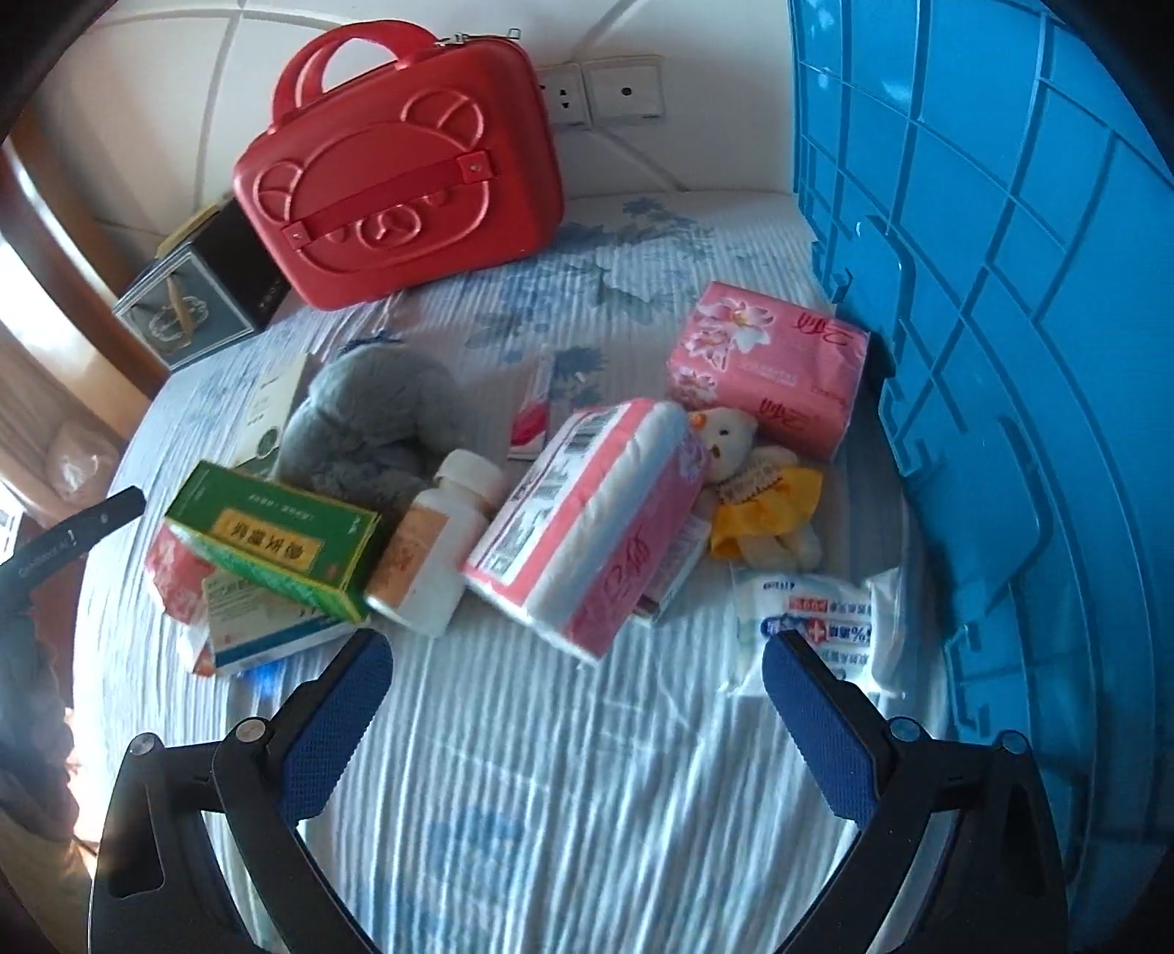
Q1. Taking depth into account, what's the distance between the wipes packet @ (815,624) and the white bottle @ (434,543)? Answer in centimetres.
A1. Around 19.8 cm

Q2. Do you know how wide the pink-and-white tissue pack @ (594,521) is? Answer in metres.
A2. Around 0.078 m

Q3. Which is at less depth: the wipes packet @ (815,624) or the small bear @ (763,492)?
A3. The wipes packet

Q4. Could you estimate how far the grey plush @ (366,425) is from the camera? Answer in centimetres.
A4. Around 24.2 cm

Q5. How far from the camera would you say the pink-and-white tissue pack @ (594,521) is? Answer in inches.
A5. Around 7.2 in

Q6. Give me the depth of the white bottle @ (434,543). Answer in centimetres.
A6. Around 22.5 cm

